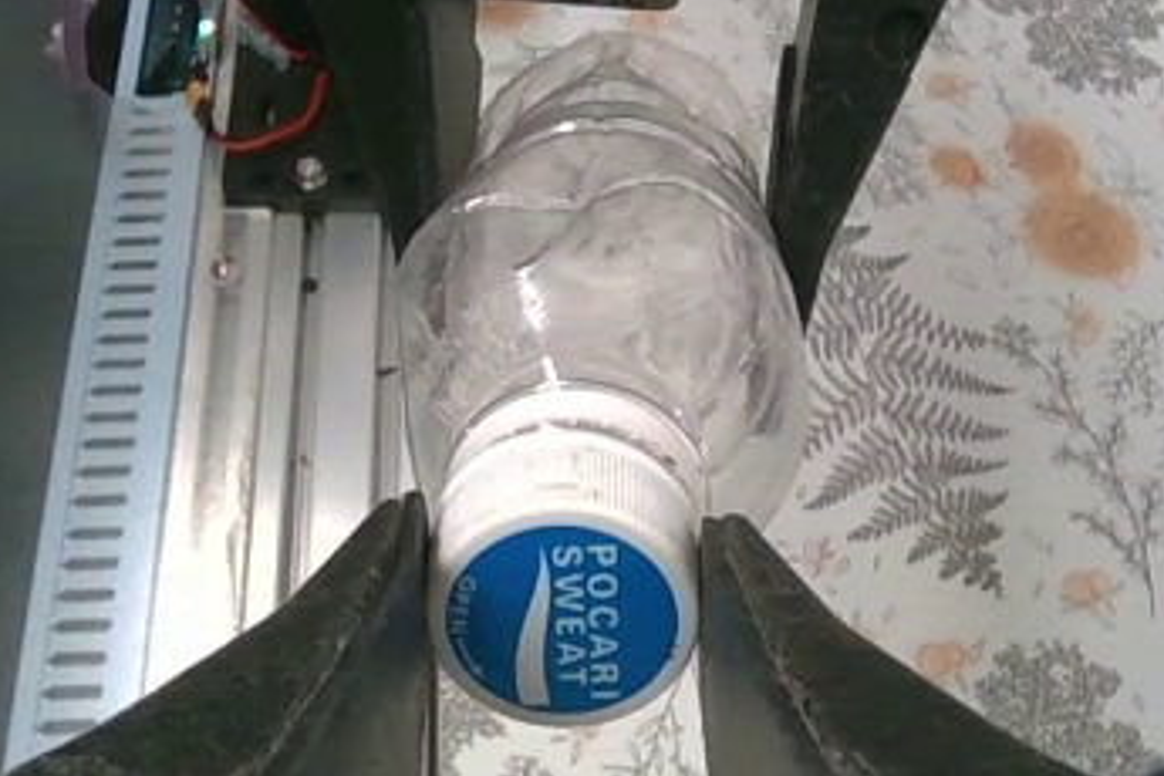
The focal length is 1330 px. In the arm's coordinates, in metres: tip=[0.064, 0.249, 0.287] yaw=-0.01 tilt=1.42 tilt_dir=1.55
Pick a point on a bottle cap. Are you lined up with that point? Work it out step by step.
Bottle cap: pixel (561, 582)
Going straight down, the gripper lands at: (568, 539)
Offset right in the picture ≈ -0.001 m
Offset up in the picture ≈ -0.008 m
Picture right, in the arm's axes = (cos(yaw), sin(yaw)) = (cos(-0.01), sin(-0.01)) = (1.000, -0.010)
Picture up, in the arm's axes = (-sin(yaw), cos(yaw)) = (0.010, 1.000)
Move = offset right × picture right + offset up × picture up = -0.001 × (1.000, -0.010) + (-0.008) × (0.010, 1.000) = (-0.001, -0.008) m
Target = tip + move = (0.064, 0.249) + (-0.001, -0.008) = (0.063, 0.241) m
Length of the move = √((-0.001)² + (-0.008)²) = 0.008 m
Lined up (within 0.02 m)? 0.008 < 0.02, so yes
